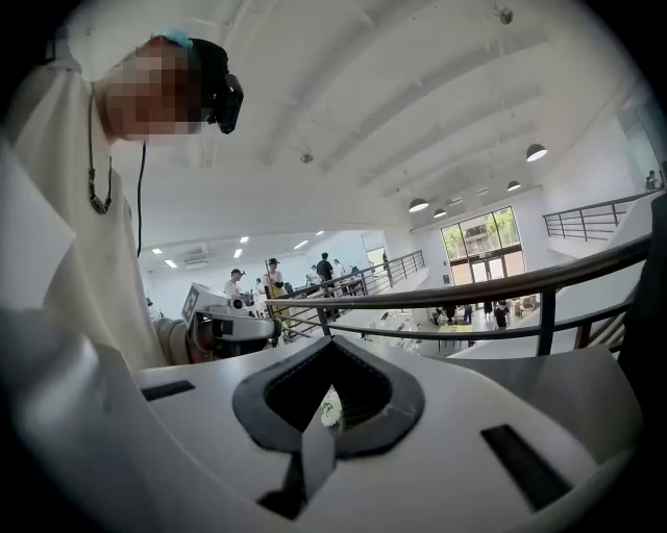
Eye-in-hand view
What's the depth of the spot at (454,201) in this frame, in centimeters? about 483.4 cm
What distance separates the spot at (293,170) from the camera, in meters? about 3.135 m
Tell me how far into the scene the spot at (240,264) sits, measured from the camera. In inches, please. about 243.7 in
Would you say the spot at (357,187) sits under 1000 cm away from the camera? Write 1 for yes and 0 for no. 1
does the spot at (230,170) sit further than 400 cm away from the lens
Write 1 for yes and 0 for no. 0
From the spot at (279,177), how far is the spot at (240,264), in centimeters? about 475.0 cm
